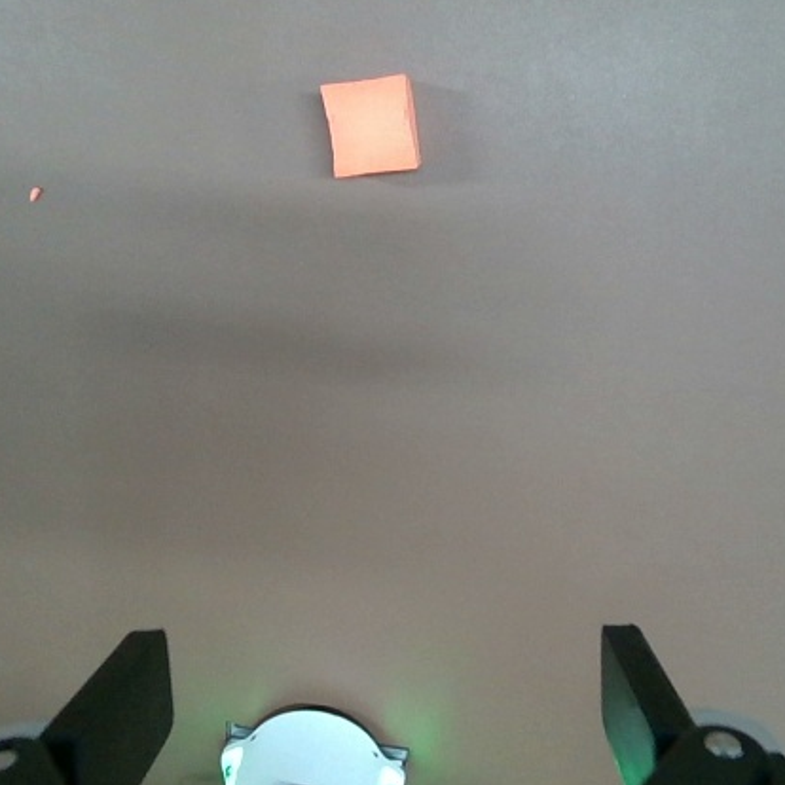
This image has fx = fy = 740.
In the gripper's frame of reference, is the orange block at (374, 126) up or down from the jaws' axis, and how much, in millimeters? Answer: The gripper should go 192 mm up.
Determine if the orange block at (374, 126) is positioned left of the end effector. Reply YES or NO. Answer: YES
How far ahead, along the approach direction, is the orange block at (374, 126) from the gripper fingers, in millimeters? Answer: About 386 mm along the axis.
